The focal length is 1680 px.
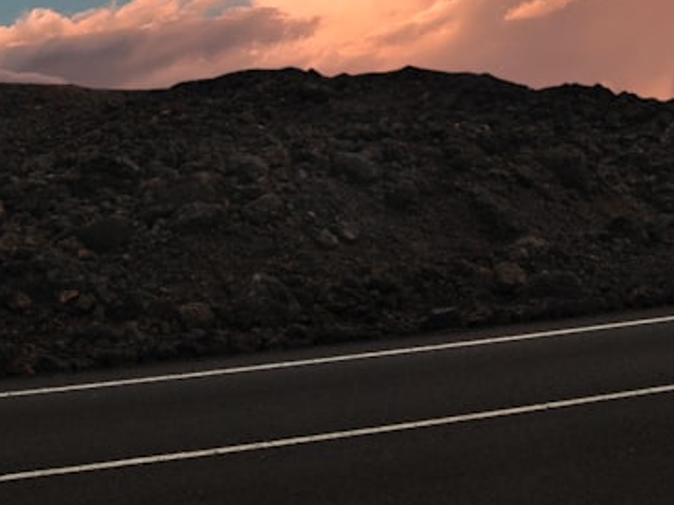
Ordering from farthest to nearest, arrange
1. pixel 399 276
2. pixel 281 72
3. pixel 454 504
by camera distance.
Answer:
pixel 281 72
pixel 399 276
pixel 454 504

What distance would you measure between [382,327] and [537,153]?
9.93 metres

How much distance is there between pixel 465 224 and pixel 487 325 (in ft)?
21.4

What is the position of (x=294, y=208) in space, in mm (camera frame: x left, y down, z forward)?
(562, -602, 23121)

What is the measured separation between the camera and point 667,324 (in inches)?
630

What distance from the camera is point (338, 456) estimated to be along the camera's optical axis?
34.1 feet

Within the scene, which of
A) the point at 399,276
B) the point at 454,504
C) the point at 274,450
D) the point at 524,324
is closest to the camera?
the point at 454,504

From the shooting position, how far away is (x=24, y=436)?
40.2 ft

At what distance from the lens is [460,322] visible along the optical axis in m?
17.8

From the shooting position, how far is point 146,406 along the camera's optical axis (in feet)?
43.5

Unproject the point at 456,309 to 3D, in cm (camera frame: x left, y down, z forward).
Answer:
(-129, 62, 1828)

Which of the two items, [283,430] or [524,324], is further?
[524,324]

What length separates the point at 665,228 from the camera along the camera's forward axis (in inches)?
982

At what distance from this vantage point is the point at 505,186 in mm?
25622

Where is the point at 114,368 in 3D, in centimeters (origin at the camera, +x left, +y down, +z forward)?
(207, 108, 1638)

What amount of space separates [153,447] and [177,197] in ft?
39.4

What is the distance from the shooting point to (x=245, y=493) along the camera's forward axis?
31.1 feet

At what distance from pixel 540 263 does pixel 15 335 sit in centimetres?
649

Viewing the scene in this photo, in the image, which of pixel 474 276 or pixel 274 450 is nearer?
pixel 274 450

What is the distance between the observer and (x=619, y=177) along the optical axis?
88.9 feet

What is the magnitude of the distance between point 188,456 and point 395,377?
10.6ft

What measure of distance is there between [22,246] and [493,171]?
25.9 ft

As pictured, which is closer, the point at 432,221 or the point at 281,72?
the point at 432,221
